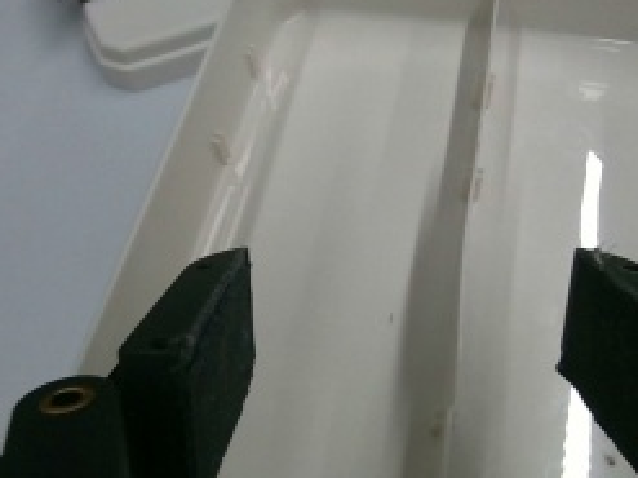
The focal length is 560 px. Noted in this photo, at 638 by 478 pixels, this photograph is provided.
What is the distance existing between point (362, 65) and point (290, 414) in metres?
0.15

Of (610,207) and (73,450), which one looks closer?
(73,450)

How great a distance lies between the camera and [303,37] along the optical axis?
0.831 ft

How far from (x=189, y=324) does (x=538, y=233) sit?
0.17 meters

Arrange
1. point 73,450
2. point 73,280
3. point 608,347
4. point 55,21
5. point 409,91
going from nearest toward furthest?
point 73,450 → point 608,347 → point 409,91 → point 73,280 → point 55,21

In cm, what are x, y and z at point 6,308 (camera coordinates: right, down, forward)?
(-16.0, 3.6, 29.9)

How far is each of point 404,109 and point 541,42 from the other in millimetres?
72

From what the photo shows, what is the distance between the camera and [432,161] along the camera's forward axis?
0.22m

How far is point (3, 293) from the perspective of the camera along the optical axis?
11.95 inches

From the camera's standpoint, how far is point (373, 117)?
9.21 inches

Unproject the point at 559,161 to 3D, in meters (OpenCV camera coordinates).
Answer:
(0.097, -0.031, 0.220)

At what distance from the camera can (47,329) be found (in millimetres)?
291

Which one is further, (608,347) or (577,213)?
(577,213)

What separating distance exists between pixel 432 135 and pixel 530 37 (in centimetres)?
7.0

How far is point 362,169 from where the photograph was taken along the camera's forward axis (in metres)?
0.23

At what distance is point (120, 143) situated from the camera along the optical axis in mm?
345

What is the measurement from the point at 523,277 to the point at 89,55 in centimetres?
32.0

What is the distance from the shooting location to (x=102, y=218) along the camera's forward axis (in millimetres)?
320

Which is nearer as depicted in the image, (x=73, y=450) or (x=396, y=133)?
(x=73, y=450)

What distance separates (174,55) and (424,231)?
217mm

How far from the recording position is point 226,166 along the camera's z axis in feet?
0.72

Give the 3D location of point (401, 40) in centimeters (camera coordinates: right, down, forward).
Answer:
(3.7, -8.8, 24.8)

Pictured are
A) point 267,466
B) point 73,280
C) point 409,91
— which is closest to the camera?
point 267,466
